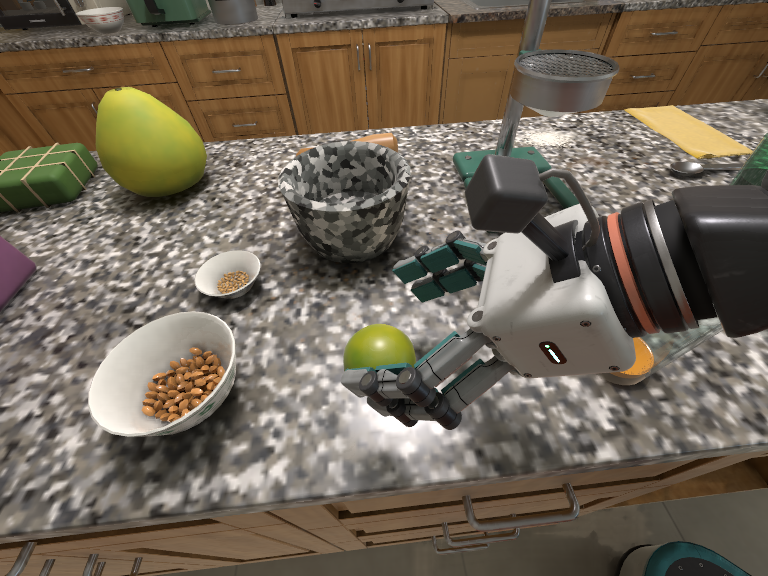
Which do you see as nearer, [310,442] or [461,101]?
[310,442]

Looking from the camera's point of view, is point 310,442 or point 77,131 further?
point 77,131

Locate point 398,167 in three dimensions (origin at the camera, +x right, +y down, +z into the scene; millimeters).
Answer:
(18, -148, 401)

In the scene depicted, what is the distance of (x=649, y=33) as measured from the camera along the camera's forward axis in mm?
1605

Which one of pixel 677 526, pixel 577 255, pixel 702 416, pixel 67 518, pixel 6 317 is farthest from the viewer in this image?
pixel 677 526

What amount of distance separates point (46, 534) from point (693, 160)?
95.5 centimetres

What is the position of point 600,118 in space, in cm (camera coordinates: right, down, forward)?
(46.0, -36.0, 69.5)

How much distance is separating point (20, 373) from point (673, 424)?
627mm

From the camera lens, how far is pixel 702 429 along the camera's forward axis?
0.279 metres

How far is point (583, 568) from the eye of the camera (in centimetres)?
85.1

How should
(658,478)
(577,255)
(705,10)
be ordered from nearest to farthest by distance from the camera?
(577,255) → (658,478) → (705,10)

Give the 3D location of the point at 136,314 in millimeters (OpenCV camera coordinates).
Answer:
(-290, 31, 384)

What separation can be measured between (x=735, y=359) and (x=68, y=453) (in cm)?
62.2

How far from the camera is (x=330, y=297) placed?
0.390m

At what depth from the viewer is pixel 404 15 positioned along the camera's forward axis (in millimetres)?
1492

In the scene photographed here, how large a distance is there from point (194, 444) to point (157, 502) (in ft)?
0.146

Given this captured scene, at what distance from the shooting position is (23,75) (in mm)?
1499

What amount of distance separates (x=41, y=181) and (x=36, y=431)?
427mm

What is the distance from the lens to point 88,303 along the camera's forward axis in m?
0.398

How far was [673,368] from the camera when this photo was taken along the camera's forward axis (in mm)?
316

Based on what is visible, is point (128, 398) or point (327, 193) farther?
point (327, 193)

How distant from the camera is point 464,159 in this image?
55.9 centimetres

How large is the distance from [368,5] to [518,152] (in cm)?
146.3
